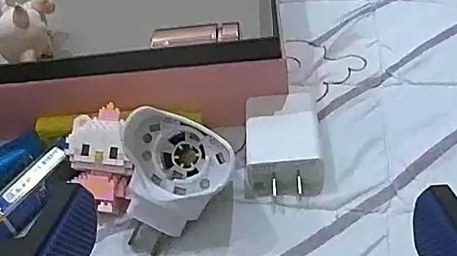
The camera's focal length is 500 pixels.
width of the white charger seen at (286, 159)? Just about 1.5 inches.
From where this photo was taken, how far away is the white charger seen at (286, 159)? Maybe 9.7 inches.
